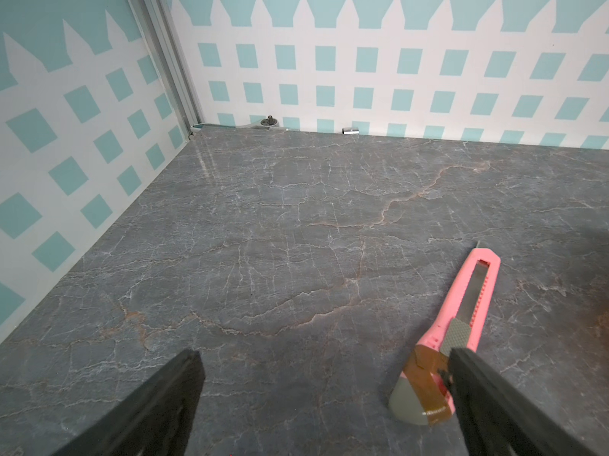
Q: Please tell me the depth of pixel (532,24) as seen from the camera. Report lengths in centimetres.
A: It's roughly 30 cm from the lens.
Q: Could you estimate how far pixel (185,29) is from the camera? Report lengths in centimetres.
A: Pixel (185,29) sits about 38 cm away.
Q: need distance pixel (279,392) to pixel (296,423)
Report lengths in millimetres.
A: Roughly 20 mm.
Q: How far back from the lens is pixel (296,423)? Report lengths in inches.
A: Somewhere near 6 in.
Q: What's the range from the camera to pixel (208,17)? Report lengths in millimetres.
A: Maybe 366 mm.
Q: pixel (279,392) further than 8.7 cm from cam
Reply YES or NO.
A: YES
